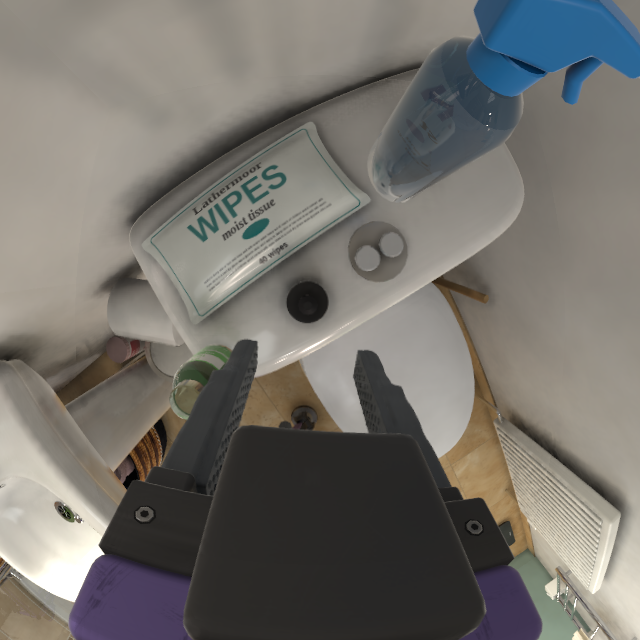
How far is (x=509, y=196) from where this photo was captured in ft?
0.82

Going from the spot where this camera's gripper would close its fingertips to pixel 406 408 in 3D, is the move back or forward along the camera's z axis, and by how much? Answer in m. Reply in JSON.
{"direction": "back", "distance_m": 0.054}

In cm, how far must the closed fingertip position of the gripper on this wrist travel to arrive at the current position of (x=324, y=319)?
9.6

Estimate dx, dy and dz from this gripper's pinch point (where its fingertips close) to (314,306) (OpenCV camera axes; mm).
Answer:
(3, -31, 53)

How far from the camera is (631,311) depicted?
287 mm

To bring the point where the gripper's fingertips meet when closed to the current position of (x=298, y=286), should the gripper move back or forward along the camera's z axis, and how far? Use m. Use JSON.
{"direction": "forward", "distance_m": 0.070}

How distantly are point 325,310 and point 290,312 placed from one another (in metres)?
0.03

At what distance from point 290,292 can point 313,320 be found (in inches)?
1.11

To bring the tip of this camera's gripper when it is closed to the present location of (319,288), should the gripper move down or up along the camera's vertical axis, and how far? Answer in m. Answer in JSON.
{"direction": "up", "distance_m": 0.045}

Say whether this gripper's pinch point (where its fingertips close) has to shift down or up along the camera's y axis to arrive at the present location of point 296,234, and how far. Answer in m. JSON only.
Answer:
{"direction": "up", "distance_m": 0.086}

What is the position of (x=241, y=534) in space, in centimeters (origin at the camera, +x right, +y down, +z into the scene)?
(-0.9, 2.4, 2.8)

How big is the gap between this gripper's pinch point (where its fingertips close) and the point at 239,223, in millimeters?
115

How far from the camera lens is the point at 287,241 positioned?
0.756 feet

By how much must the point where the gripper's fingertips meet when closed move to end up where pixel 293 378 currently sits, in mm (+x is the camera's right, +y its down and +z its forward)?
(-84, 181, 894)

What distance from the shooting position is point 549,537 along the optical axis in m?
0.75

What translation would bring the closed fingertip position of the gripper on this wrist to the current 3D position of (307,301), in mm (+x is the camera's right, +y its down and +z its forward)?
(-1, -34, 50)

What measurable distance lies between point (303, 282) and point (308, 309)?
1.13 inches

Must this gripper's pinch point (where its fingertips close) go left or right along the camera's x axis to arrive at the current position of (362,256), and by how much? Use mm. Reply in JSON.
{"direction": "right", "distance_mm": 42}

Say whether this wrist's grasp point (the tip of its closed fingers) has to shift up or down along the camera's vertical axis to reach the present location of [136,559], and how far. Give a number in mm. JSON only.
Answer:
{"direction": "down", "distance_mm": 20}

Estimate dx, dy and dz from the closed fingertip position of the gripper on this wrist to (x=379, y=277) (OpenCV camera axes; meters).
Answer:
(0.057, -0.057, 0.088)
